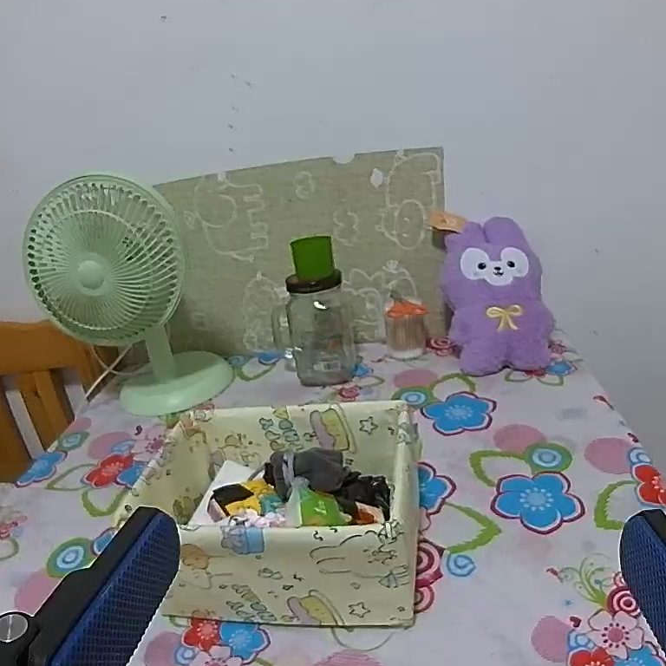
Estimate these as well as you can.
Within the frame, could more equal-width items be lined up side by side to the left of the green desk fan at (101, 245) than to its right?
no

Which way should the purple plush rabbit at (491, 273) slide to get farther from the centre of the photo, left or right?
right

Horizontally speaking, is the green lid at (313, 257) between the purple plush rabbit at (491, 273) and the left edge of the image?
yes

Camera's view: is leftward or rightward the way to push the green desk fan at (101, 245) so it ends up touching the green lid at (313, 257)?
rightward

